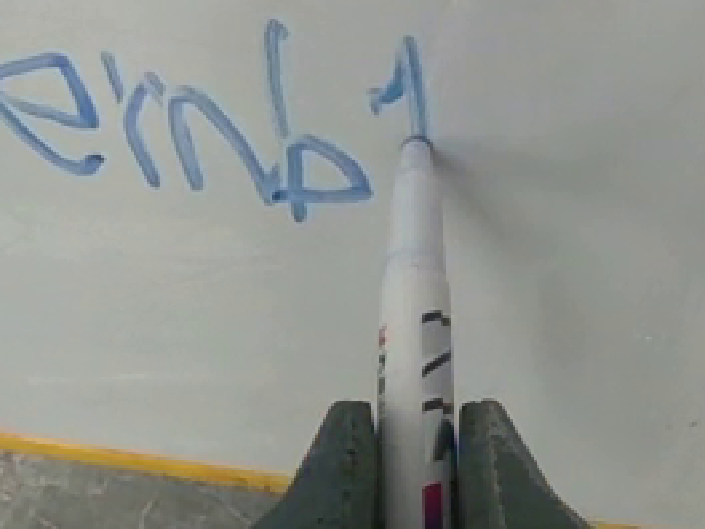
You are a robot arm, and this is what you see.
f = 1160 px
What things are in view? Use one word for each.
Marker, whiteboard, writing, gripper, floor
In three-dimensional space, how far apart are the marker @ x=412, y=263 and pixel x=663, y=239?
About 50 mm apart.
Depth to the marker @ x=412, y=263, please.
It's 160 mm away.
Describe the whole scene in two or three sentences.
A gripper with two dark jaws holds a white marker, its tip touching a pale board. Blue handwritten letters run across the top of the board. A yellow edge and a grey, rough-looking surface show at the bottom left.
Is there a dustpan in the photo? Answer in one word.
No
